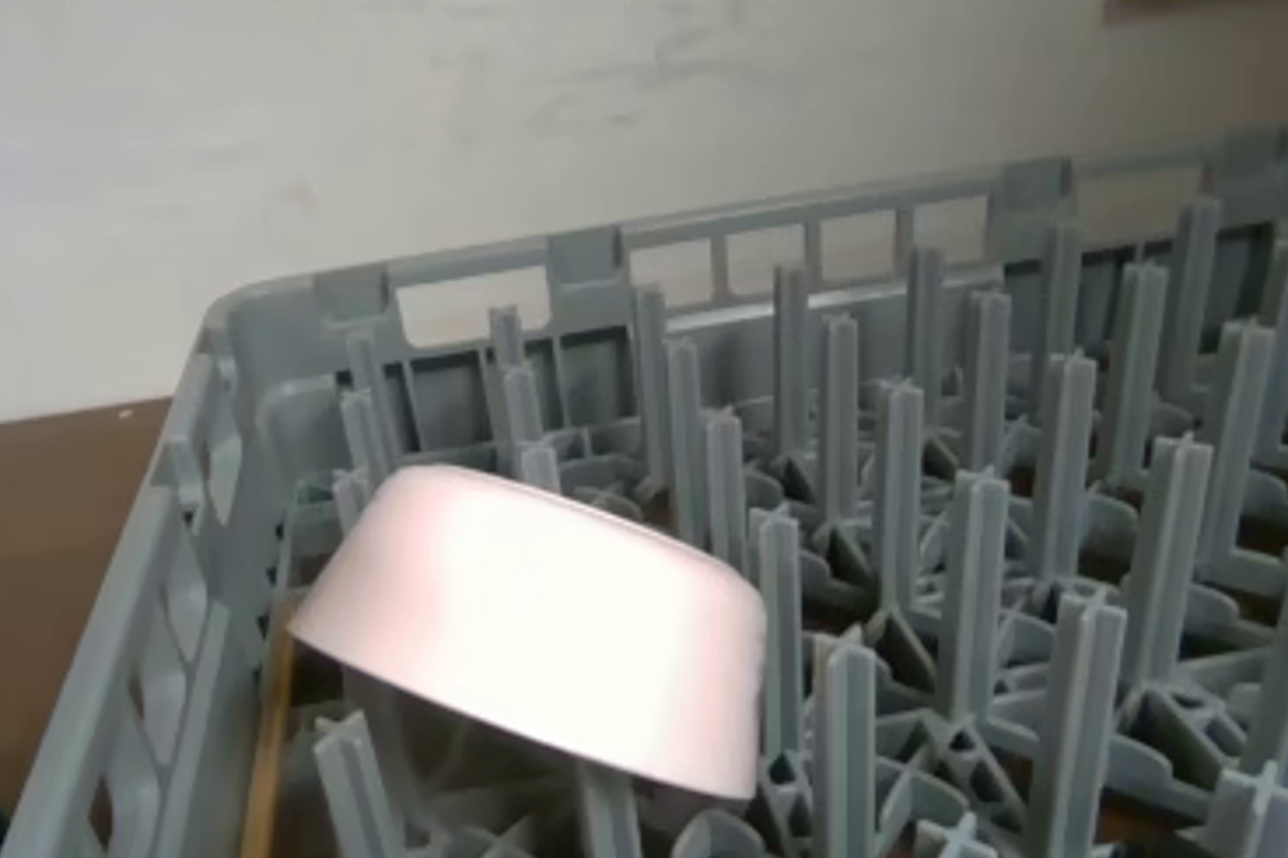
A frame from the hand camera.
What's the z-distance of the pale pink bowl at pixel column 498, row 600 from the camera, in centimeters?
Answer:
24 cm
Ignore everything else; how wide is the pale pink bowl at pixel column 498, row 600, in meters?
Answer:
0.05 m
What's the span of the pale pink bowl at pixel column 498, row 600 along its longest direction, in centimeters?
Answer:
10 cm
